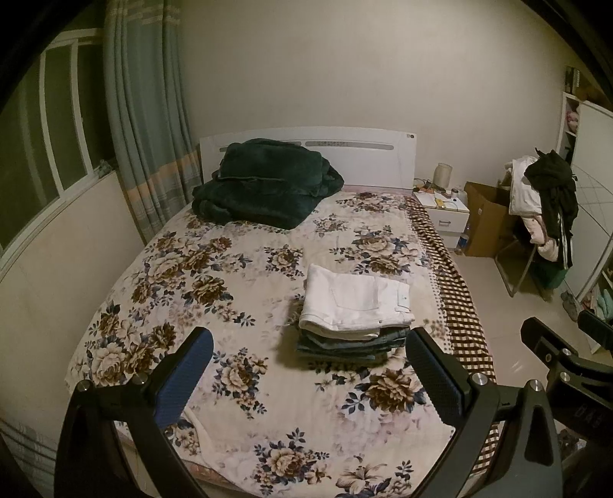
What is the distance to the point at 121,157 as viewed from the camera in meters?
0.843

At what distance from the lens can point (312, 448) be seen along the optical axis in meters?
0.428

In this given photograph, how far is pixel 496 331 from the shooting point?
3.559ft

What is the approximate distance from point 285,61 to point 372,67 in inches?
22.47

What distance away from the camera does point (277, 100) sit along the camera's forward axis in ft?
4.247

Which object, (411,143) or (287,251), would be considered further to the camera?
(411,143)

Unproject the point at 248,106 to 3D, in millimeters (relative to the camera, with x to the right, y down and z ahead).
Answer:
(-405, -1047, 1315)

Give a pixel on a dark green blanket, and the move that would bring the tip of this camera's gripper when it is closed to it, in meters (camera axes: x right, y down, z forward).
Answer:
(264, 182), offset (-0.226, -0.445, 1.048)

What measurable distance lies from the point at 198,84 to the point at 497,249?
2.658 meters

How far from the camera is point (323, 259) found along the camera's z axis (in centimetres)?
95.5

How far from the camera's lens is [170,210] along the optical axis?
1353 millimetres

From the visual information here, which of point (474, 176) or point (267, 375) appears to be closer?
point (267, 375)

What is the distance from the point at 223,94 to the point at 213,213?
913 millimetres

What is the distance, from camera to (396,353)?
2.023 feet

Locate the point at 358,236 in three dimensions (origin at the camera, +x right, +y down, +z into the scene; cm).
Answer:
(23.9, -11.3, 108.1)

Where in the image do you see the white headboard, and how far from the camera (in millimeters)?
(364, 153), 1439 millimeters

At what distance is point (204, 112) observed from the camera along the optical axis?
4.344ft

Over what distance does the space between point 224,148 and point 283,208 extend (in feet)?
2.551

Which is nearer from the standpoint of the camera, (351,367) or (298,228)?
(351,367)
